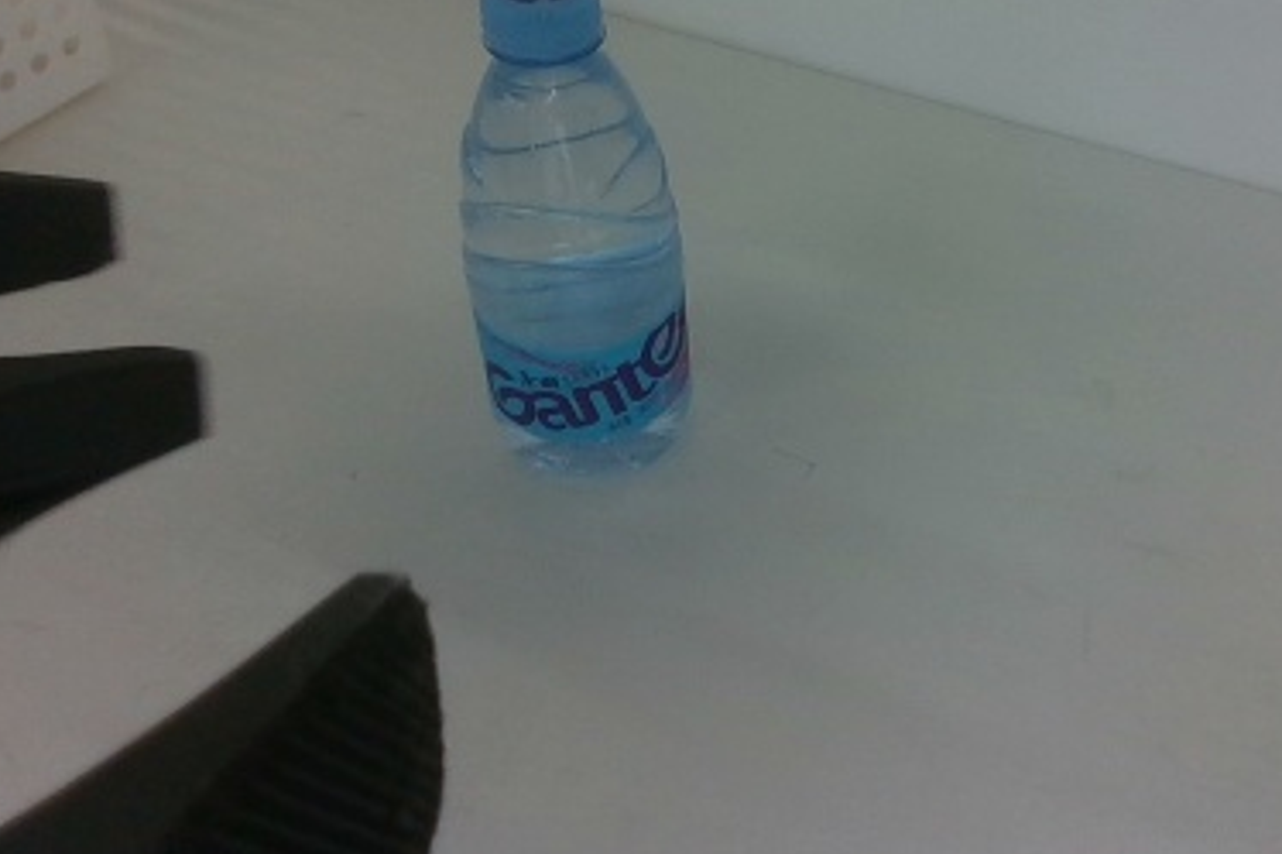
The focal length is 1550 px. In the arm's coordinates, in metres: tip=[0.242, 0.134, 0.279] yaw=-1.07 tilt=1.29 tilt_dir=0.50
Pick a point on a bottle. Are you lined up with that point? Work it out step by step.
Bottle: pixel (574, 258)
Spot straight below the gripper: below the picture
Offset right in the picture ≈ -0.079 m
Offset up in the picture ≈ 0.278 m
Picture right, in the arm's axes = (cos(yaw), sin(yaw)) = (cos(-1.07), sin(-1.07)) = (0.480, -0.877)
Picture up, in the arm's axes = (-sin(yaw), cos(yaw)) = (0.877, 0.480)
Move = offset right * picture right + offset up * picture up = -0.079 * (0.480, -0.877) + 0.278 * (0.877, 0.480) = (0.206, 0.203) m
Goal = tip + move = (0.242, 0.134) + (0.206, 0.203) = (0.448, 0.337) m
Length of the move = sqrt(0.206^2 + 0.203^2) = 0.289 m
Lined up (within 0.02 m)? 0.289 >= 0.02, so no
